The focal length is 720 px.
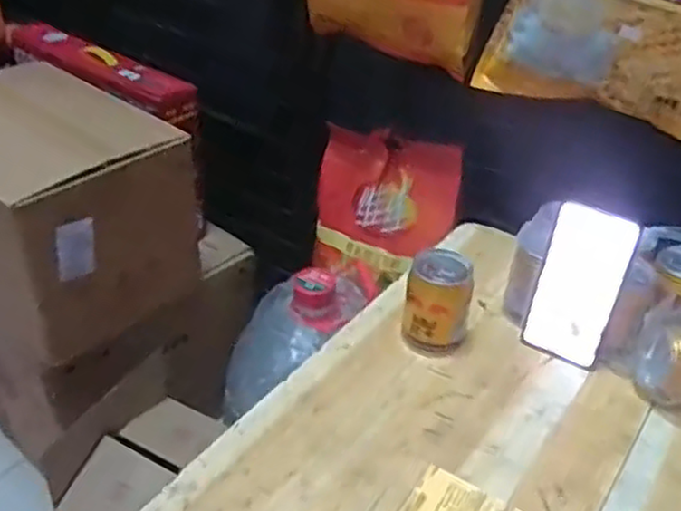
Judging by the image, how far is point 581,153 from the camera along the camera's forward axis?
900 mm

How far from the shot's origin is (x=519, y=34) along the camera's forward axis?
793 millimetres

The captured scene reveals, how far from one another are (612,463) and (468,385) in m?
0.14

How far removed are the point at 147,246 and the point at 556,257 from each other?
58.0cm

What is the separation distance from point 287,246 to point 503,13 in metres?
0.57

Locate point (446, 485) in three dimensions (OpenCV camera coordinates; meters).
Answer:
(0.073, 0.158, 0.495)

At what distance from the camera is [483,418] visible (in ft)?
2.17

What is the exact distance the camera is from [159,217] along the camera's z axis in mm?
1016

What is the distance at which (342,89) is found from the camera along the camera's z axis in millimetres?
1001

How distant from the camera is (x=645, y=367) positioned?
681 mm

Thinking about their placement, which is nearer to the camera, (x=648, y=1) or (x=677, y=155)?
(x=648, y=1)

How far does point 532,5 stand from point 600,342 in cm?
35.9

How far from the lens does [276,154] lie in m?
1.17

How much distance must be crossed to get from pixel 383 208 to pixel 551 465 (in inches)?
19.99

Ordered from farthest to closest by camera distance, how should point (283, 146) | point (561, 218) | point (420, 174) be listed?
point (283, 146) > point (420, 174) > point (561, 218)

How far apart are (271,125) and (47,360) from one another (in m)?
0.48

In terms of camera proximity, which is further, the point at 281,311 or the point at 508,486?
the point at 281,311

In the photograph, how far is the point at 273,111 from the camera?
44.45 inches

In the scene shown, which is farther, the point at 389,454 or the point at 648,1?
the point at 648,1

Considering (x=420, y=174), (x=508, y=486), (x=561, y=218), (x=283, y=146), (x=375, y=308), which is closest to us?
(x=508, y=486)

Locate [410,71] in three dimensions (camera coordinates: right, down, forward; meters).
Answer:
(0.092, -0.242, 0.946)

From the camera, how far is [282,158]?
117.2cm

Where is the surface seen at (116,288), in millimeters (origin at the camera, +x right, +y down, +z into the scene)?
(-312, 46, 1003)
